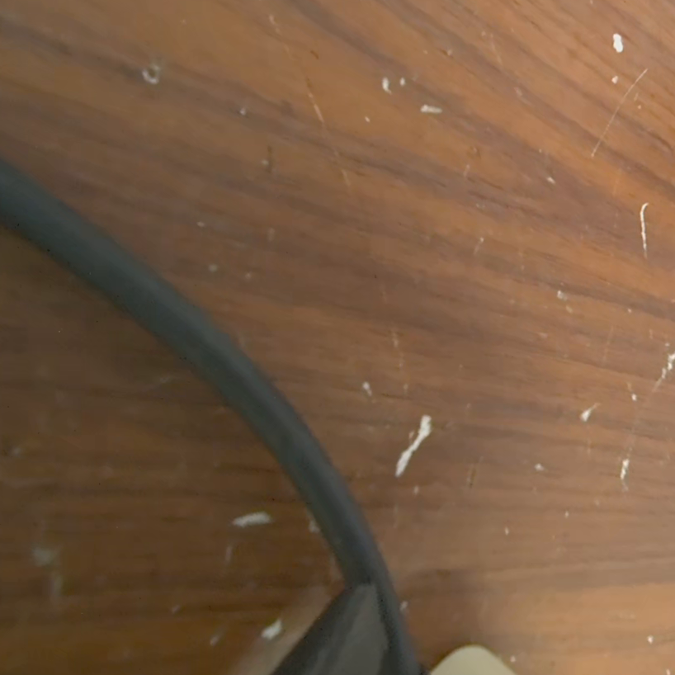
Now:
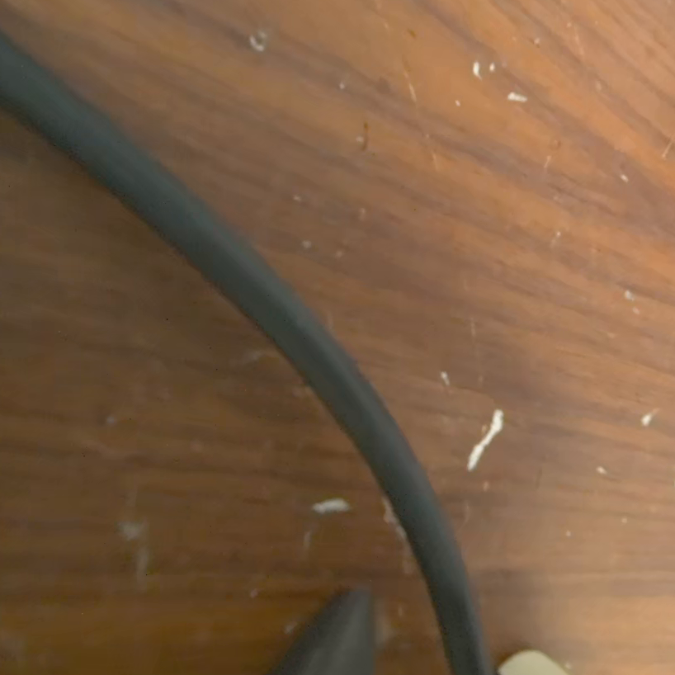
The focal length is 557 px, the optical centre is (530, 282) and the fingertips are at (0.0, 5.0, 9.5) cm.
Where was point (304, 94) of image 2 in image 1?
[203, 123]
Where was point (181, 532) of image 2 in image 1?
[95, 555]
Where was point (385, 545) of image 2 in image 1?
[311, 554]
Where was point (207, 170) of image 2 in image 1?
[105, 203]
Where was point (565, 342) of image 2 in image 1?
[494, 345]
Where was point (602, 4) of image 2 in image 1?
[519, 10]
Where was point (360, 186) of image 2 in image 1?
[267, 207]
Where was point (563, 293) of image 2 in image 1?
[490, 297]
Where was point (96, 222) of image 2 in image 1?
out of view
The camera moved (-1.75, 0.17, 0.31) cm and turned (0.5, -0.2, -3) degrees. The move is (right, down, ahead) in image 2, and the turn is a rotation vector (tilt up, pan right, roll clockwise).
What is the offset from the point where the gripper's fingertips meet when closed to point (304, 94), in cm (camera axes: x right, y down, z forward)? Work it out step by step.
Same point in image 1: (203, 123)
Lens distortion: small
Corrected for the turn = (203, 123) rotated by (-0.5, 0.2, 3) degrees = (215, 112)
Shift in x = 215 - 304 = -89 px
Pixels from centre = 215 - 530 = -315 px
Depth = (focal length * move right - pixels from centre * move ahead) / shift = (557 * (-1.75) - (-315) * 0.31) / (-89) = (-974.75 - (-97.65)) / (-89) = -877.1 / (-89) = 9.9 cm
Right of the camera ≈ -4.0 cm
Down from the camera ≈ -3.1 cm
Offset = (right, down, depth) - fingertips = (-4.0, -3.1, 9.9) - (0.0, 5.0, 9.5) = (-4.0, -8.1, 0.4) cm
If I closed now, would that point be between the fingertips? no
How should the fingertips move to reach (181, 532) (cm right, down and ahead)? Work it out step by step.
Same point in image 1: (95, 555)
Lens distortion: small
Corrected for the turn = (95, 555) rotated by (-0.5, 0.2, 3) degrees = (83, 537)
Shift in x = 83 - 181 = -98 px
Pixels from centre = 83 - 530 = -447 px
Depth = (focal length * move right - pixels from centre * move ahead) / shift = (557 * (-1.75) - (-447) * 0.31) / (-98) = (-974.75 - (-138.57)) / (-98) = -836.18 / (-98) = 8.5 cm
Right of the camera ≈ -5.4 cm
Down from the camera ≈ 3.6 cm
Offset = (right, down, depth) - fingertips = (-5.4, 3.6, 8.5) - (0.0, 5.0, 9.5) = (-5.4, -1.4, -1.0) cm
If I closed now, would that point be between the fingertips? no
